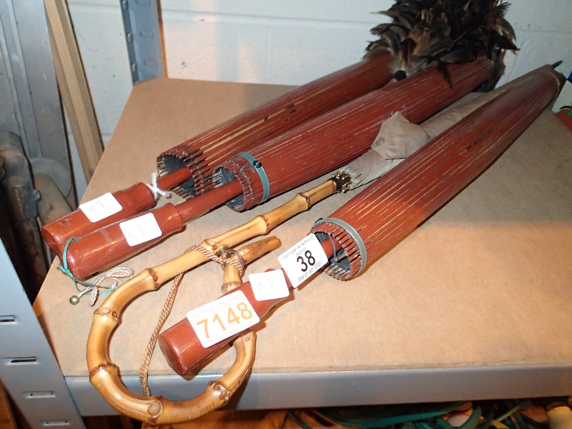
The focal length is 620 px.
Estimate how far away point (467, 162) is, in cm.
75.3
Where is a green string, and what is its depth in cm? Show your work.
Pixel: (74, 278)
Edge pixels: (62, 253), (102, 294)
Span in the image = sqrt((102 - 62)**2 + (294 - 253)**2) = 57 px
Actual span ~ 5.6 cm
Distance = focal length * actual span / span in the image = 620 * 5.6 / 57 = 60.9 cm
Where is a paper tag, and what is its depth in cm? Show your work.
Pixel: (222, 318)
Edge pixels: (193, 329), (251, 307)
Span in the image = sqrt((251 - 193)**2 + (329 - 307)**2) = 62 px
Actual span ~ 5.5 cm
Distance = focal length * actual span / span in the image = 620 * 5.5 / 62 = 55.0 cm
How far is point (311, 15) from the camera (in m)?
0.96
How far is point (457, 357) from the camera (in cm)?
59.9
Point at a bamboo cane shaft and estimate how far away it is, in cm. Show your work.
Pixel: (247, 230)
Edge pixels: (157, 274), (335, 185)
Span in the image = sqrt((335 - 157)**2 + (274 - 185)**2) = 199 px
Actual span ~ 21.3 cm
Distance = focal length * actual span / span in the image = 620 * 21.3 / 199 = 66.4 cm
